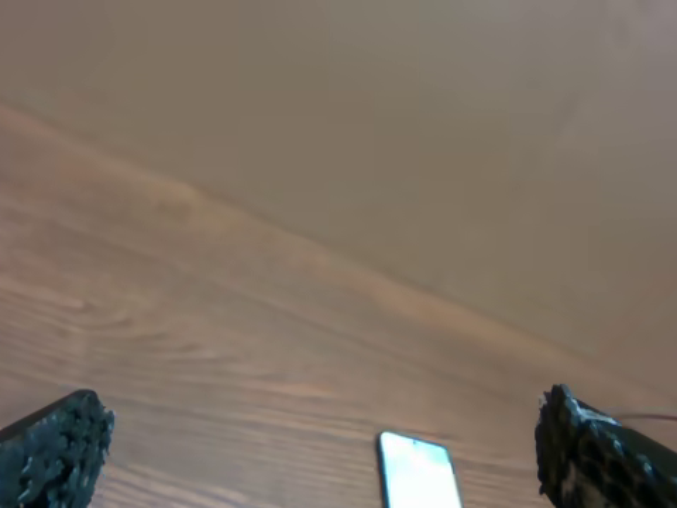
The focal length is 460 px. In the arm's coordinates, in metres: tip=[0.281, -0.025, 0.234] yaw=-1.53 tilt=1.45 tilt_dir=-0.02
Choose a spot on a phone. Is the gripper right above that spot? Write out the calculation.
Phone: pixel (415, 459)
Where the gripper would land: below the picture
Gap right in the picture ≈ 0.209 m
Gap up in the picture ≈ 0.180 m
Picture right, in the arm's axes = (cos(yaw), sin(yaw)) = (cos(-1.53), sin(-1.53)) = (0.041, -0.999)
Picture up, in the arm's axes = (-sin(yaw), cos(yaw)) = (0.999, 0.041)
Move = gap right * picture right + gap up * picture up = 0.209 * (0.041, -0.999) + 0.180 * (0.999, 0.041) = (0.188, -0.201) m
New position = tip + move = (0.281, -0.025) + (0.188, -0.201) = (0.469, -0.226) m
Length of the move = sqrt(0.188^2 + (-0.201)^2) = 0.275 m
Lined up (within 0.02 m)? 0.275 >= 0.02, so no
